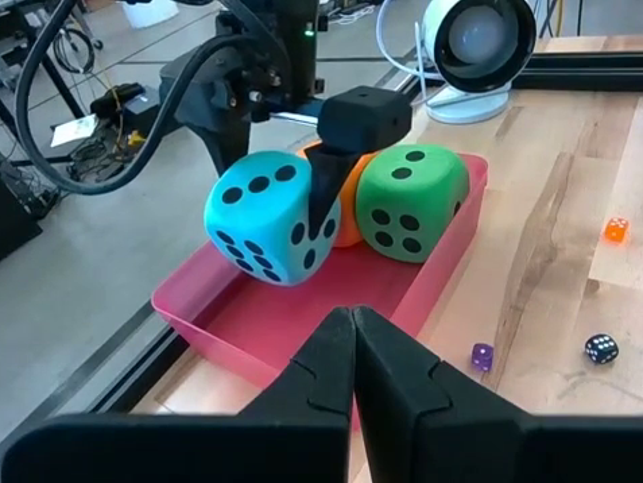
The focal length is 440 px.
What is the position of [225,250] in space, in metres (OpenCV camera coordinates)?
(-0.076, 0.007, 0.342)

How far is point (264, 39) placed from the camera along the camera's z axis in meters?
0.272

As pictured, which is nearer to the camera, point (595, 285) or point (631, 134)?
point (595, 285)

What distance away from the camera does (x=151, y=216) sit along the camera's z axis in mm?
2280

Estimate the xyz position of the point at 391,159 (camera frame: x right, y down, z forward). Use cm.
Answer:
(6.0, -7.0, 38.0)

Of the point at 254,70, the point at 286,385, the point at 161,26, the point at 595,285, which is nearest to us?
the point at 286,385

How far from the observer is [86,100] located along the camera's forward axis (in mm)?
3535

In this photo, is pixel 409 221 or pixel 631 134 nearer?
pixel 409 221

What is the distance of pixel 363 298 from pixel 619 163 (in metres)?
0.291

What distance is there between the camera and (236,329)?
1.250ft

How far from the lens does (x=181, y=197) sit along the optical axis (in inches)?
92.78

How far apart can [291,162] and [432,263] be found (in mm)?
127

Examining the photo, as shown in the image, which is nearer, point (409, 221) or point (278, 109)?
point (278, 109)

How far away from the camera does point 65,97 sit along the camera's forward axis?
10.412 ft

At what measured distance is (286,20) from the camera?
0.888 ft

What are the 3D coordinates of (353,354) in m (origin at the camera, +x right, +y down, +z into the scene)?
(0.006, 0.021, 0.080)

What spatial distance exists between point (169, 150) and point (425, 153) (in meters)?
2.749

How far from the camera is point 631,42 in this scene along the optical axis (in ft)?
1.984

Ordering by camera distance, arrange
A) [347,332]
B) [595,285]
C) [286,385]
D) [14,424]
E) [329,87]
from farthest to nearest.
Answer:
1. [329,87]
2. [14,424]
3. [595,285]
4. [347,332]
5. [286,385]

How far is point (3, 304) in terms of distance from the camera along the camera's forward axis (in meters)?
1.986

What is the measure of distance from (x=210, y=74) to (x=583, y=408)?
1.033 feet

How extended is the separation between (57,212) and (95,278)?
0.854 metres
